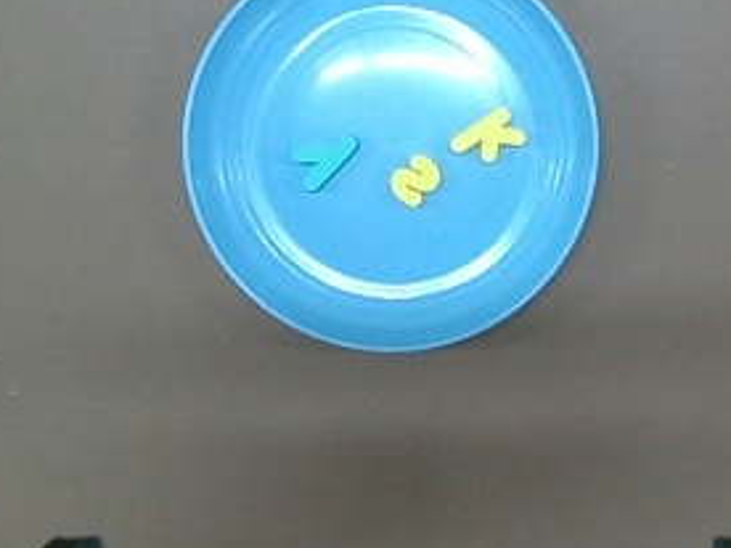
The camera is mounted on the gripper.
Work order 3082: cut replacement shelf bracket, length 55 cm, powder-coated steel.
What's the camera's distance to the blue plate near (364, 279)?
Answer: In camera coordinates, the blue plate near (364, 279) has a depth of 510 mm.
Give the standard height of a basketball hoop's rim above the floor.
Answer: A standard basketball rim is 10 feet, or about 3.05 metres, above the floor.
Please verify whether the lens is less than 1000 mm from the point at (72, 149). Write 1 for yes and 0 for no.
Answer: 1
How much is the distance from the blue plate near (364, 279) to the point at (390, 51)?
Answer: Measured in 3D, the distance from the blue plate near (364, 279) to the point at (390, 51) is 112 mm.
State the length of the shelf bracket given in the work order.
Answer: The shelf bracket's length is 55 cm.
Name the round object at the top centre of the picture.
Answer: A blue plate
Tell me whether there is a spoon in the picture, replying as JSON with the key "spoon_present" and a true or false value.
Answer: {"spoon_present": false}
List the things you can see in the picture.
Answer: There is a blue plate on a grey-brown surface, with two yellow letter-shaped pieces and one teal letter-shaped piece on it, and dark tips at the bottom corners.
